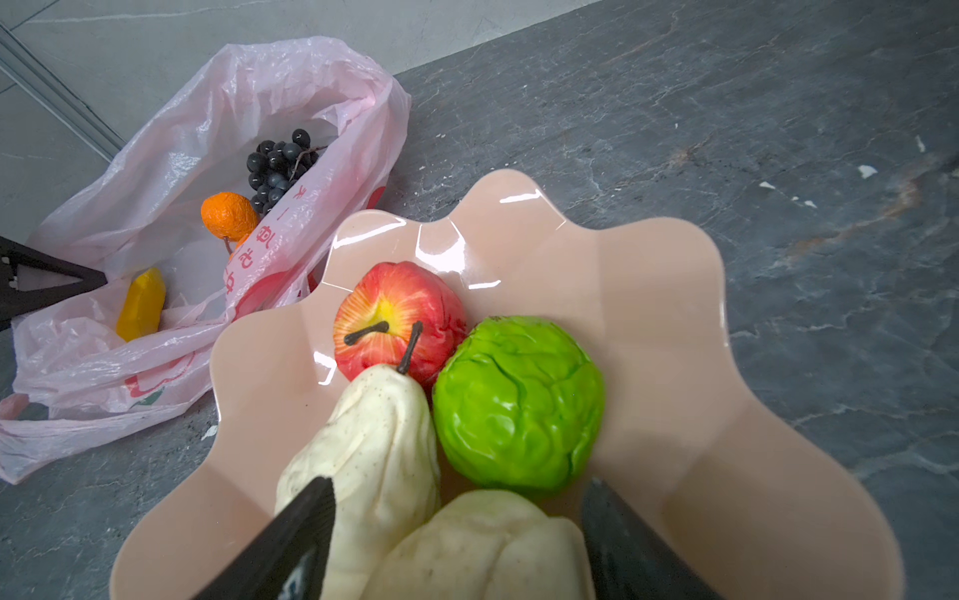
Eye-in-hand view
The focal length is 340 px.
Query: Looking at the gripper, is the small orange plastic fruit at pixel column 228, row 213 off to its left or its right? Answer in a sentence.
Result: The side of the gripper that the small orange plastic fruit at pixel column 228, row 213 is on is the left.
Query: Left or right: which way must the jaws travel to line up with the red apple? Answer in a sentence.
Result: The lateral correction needed for the red apple is to the left.
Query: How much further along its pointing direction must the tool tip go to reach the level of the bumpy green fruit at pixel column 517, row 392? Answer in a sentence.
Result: Ignoring sideways offset, the bumpy green fruit at pixel column 517, row 392 is ahead of the fingertips along the approach axis by 29 millimetres.
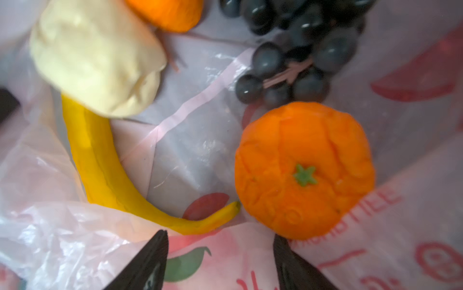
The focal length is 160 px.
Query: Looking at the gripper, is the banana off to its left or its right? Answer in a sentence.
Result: The side of the gripper that the banana is on is the left.
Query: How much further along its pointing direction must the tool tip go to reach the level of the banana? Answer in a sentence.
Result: Ignoring sideways offset, the banana is ahead of the fingertips along the approach axis by 34 millimetres.
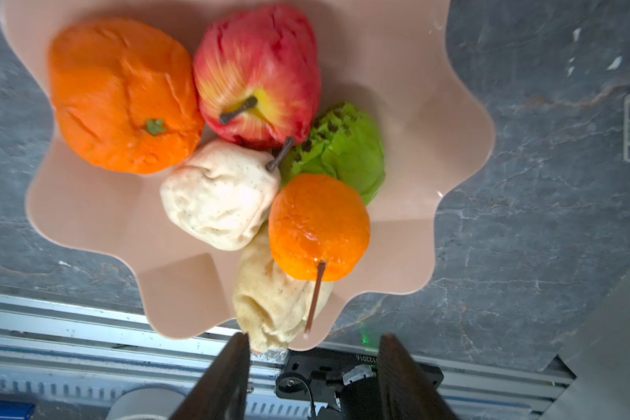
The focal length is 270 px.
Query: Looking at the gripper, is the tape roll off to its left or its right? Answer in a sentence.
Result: The side of the gripper that the tape roll is on is the left.
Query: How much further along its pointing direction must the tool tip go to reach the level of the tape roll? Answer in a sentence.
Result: Ignoring sideways offset, the tape roll is ahead of the fingertips along the approach axis by 96 millimetres.
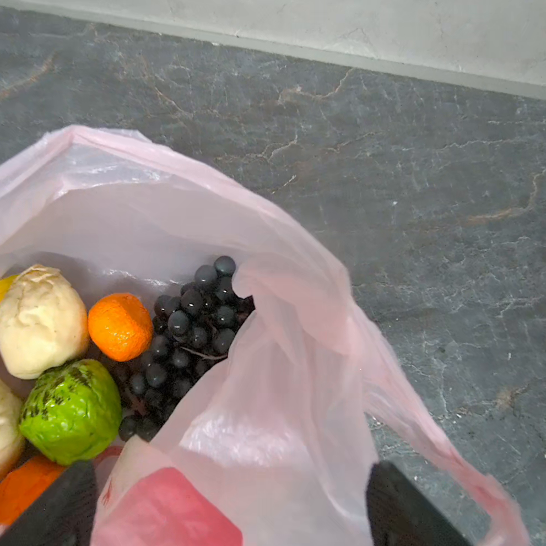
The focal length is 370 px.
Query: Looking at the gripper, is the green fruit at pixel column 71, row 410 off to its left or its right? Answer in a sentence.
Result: The side of the gripper that the green fruit at pixel column 71, row 410 is on is the left.
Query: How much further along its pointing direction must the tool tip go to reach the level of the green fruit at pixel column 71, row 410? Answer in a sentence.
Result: Ignoring sideways offset, the green fruit at pixel column 71, row 410 is ahead of the fingertips along the approach axis by 125 millimetres.
